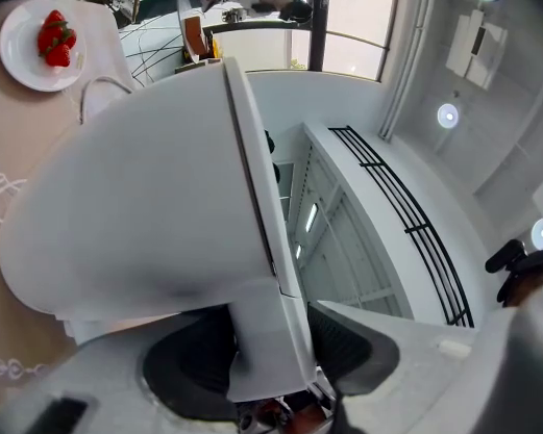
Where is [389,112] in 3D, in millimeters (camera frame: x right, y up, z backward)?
(3173, 2903, -3273)

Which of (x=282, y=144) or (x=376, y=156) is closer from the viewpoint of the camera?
(x=376, y=156)

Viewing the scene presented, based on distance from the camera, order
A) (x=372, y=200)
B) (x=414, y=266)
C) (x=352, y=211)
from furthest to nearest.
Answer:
(x=352, y=211), (x=372, y=200), (x=414, y=266)

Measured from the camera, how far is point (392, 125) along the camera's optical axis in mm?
3367

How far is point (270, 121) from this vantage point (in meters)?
3.369

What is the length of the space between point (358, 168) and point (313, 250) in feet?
9.335

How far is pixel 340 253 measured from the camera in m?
3.245

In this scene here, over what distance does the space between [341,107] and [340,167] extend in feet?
6.176

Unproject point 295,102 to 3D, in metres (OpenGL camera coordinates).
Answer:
(0.520, 2.566, -3.089)

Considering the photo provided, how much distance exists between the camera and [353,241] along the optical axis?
109.72 inches

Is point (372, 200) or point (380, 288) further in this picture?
point (372, 200)

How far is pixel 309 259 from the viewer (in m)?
5.179

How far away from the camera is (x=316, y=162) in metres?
3.746

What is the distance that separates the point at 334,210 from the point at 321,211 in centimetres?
45.9

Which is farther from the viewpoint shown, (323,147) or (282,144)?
(282,144)

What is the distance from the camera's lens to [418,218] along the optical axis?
2149mm

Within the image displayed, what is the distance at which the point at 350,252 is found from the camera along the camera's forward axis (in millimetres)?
2899

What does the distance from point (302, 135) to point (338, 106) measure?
1.139 m

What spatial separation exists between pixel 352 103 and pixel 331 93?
65.0cm

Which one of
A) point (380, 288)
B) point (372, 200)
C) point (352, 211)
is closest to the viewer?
point (380, 288)

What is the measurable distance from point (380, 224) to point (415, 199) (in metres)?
1.291

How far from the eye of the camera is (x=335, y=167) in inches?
109.12

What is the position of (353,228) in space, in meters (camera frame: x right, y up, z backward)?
(1.553, -0.204, -2.758)
